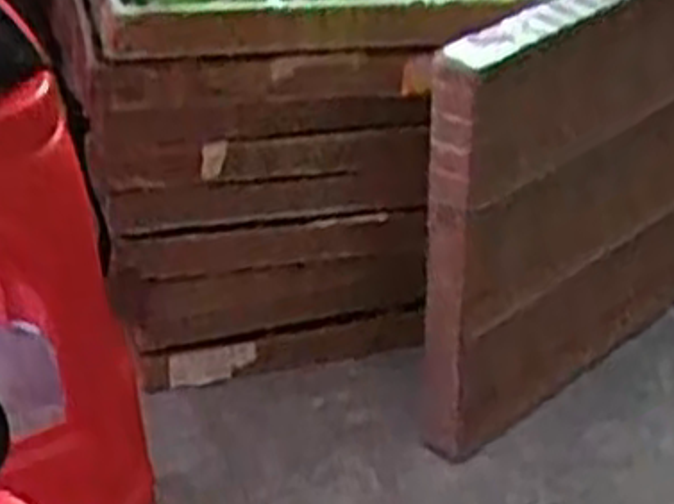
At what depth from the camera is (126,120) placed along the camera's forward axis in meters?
1.197

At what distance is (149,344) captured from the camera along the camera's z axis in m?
1.344

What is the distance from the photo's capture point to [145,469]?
1.244 metres

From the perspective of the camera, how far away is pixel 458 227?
118.8cm

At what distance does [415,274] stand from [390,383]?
0.131 meters

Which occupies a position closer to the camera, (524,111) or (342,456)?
(524,111)

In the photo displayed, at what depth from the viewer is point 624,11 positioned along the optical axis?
4.304 feet

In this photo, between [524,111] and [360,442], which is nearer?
[524,111]

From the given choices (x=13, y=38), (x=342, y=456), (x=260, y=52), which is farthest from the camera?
(x=342, y=456)

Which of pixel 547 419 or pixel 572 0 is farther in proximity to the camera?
pixel 547 419

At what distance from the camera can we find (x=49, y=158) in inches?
41.65

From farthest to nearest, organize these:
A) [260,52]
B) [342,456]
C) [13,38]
[342,456], [260,52], [13,38]

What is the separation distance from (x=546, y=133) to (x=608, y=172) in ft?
0.549

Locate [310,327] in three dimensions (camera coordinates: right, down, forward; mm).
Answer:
(-31, 88, 1431)

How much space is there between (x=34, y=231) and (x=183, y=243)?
241 mm

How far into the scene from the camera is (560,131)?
127.5cm

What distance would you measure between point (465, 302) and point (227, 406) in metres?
0.324

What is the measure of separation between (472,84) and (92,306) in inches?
17.01

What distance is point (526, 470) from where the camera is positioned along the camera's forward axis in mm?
1332

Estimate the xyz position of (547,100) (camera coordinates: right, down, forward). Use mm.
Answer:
(210, -150, 1239)

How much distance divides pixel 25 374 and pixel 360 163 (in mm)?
498

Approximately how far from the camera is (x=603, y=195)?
1.400 meters

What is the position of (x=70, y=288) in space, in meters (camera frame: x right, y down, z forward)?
(-0.252, 0.035, 1.173)
